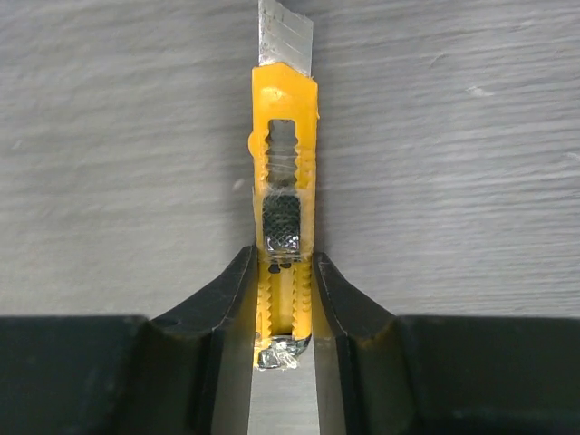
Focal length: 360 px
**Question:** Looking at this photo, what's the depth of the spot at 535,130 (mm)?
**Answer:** 130 millimetres

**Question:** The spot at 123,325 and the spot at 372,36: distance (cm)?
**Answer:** 12.3 centimetres

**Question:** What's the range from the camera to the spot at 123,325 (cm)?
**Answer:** 3.6 centimetres

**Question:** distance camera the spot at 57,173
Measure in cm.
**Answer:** 14.9 centimetres

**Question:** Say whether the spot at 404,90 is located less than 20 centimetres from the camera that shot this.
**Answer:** yes

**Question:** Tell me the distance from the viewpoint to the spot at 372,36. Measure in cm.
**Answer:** 12.3 centimetres

